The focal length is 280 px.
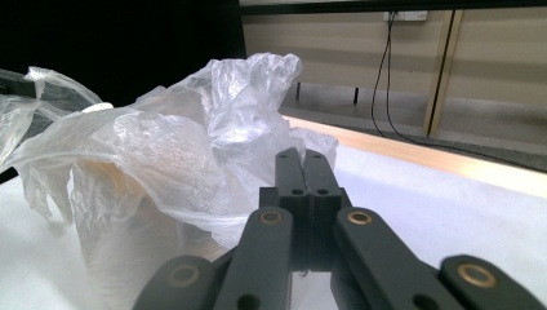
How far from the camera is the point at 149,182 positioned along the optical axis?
0.136 meters

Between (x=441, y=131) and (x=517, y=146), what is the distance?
1.100 ft

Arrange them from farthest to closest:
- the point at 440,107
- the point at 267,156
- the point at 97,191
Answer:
the point at 440,107 → the point at 97,191 → the point at 267,156

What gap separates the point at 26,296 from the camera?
0.980ft

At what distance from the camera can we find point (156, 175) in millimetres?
139

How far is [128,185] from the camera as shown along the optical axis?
15.7cm

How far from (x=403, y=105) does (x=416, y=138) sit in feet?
1.129

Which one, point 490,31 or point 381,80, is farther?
point 381,80

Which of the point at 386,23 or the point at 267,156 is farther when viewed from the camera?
the point at 386,23

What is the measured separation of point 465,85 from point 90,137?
1.538 meters

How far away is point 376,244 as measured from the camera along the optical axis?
2.37 inches

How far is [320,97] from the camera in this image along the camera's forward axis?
214.4 cm

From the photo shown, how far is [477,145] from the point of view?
141.6cm

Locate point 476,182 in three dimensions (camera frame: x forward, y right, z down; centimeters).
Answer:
(33.4, 24.4, 3.4)

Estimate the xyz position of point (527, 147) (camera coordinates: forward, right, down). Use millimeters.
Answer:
(1355, 1236, -33)

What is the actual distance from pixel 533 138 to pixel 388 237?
72.87 inches

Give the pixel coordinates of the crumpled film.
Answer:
(192, 160)

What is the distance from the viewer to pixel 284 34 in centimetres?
154.5
